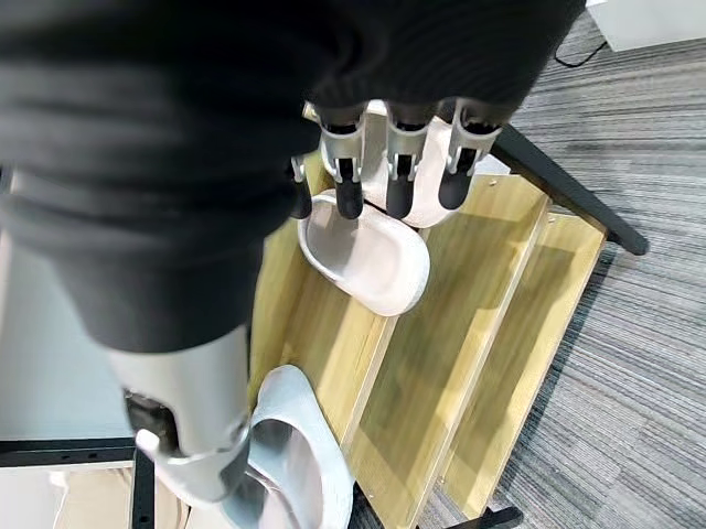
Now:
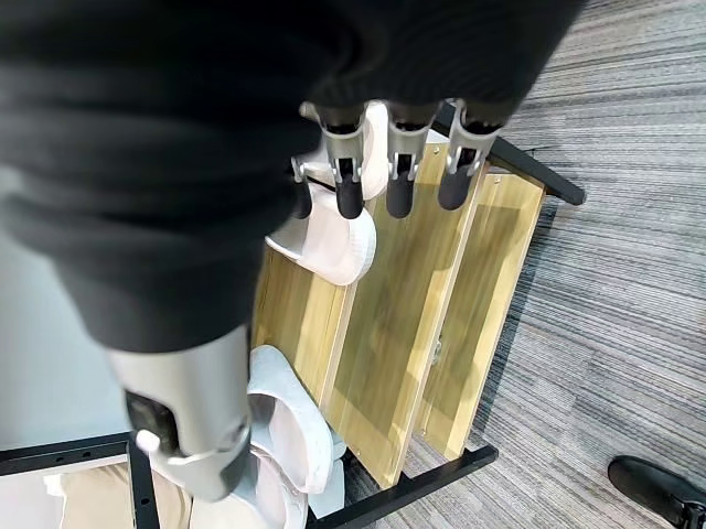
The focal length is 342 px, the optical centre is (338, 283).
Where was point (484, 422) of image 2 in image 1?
[510, 480]
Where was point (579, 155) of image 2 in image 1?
[644, 203]
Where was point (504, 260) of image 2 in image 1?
[553, 305]
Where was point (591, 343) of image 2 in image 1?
[644, 409]
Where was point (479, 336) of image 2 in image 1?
[516, 385]
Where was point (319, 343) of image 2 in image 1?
[348, 373]
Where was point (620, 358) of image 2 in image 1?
[677, 432]
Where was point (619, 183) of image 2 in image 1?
[688, 237]
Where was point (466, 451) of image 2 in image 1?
[487, 510]
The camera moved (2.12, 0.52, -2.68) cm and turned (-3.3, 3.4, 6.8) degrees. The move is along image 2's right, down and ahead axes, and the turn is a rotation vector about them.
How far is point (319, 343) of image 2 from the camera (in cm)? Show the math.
Same point in image 1: (348, 373)
Lens distortion: small
With the camera's turn undone = (348, 373) rotated by (3.3, -3.4, -6.8) degrees = (337, 352)
Shift in x = 337 - 319 = 18 px
Pixels from centre = 337 - 338 = -1 px
Depth = (focal length * move right - pixels from centre * move ahead) / shift = (342 * 2.12 - (-1) * (-2.68)) / 18 = (725.04 - 2.68) / 18 = 722.36 / 18 = 40.1 cm
